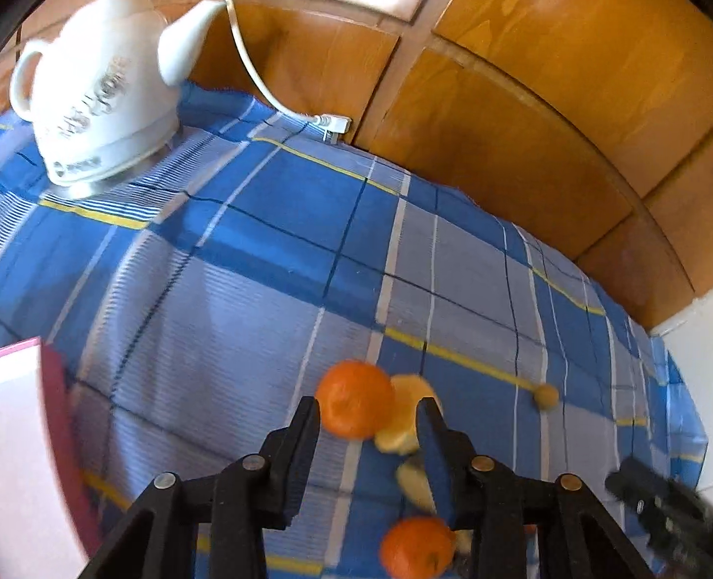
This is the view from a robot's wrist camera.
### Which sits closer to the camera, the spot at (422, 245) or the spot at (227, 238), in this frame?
the spot at (227, 238)

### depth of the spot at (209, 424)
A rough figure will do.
approx. 13 centimeters

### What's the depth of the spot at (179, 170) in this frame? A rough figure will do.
approx. 22 centimeters

